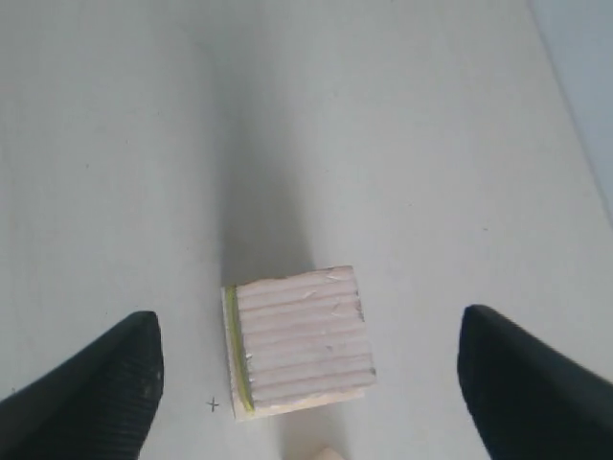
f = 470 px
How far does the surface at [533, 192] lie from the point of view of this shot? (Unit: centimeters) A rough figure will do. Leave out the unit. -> 45
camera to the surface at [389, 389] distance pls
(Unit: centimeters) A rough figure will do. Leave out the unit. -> 38
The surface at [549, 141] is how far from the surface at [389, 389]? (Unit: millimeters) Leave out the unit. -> 284
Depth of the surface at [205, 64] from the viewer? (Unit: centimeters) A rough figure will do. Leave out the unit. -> 43
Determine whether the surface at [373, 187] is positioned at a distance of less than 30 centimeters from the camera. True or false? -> False.
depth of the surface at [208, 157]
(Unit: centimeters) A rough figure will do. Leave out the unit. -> 41
